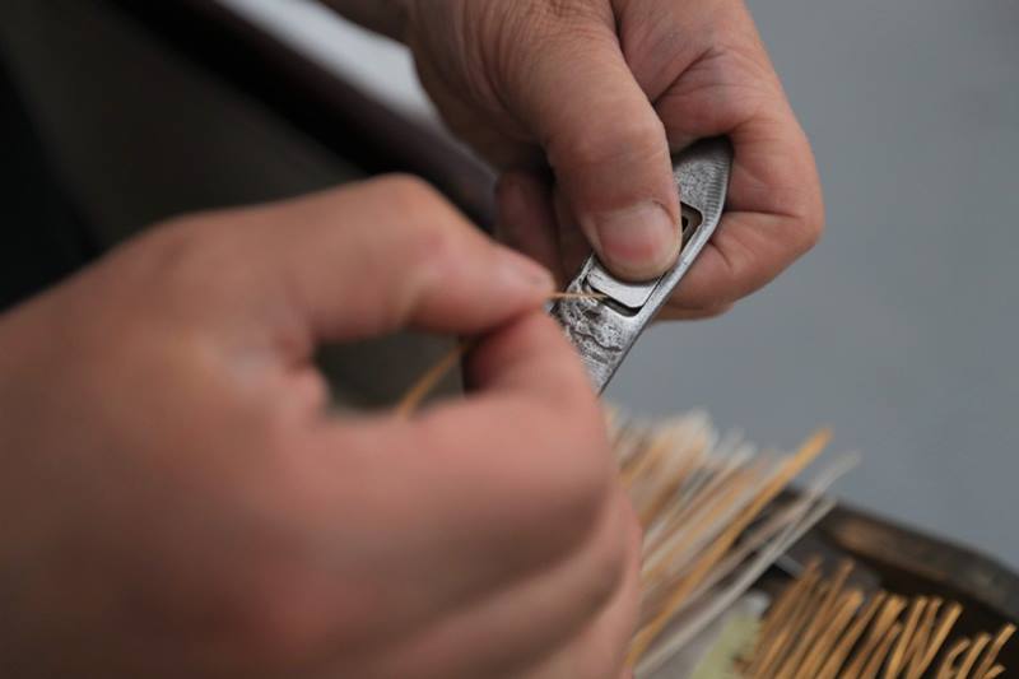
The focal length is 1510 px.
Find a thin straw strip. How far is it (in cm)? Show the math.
Pixel: (729, 539)
Edge pixels: (629, 661), (826, 429)
Size in pixels = √((826 − 629)² + (661 − 429)²) = 304 px
True size ≈ 8.0 cm
Depth = focal length × true size ÷ size in pixels = 1510 × 8.0 ÷ 304 = 39.7 cm
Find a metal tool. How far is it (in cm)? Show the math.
Pixel: (646, 298)
Edge pixels: (582, 357), (730, 145)
Size in pixels = √((730 − 582)² + (357 − 145)²) = 259 px
True size ≈ 6.4 cm
Depth = focal length × true size ÷ size in pixels = 1510 × 6.4 ÷ 259 = 37.3 cm
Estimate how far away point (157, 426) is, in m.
0.24
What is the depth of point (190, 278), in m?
0.25
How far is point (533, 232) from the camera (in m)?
0.44
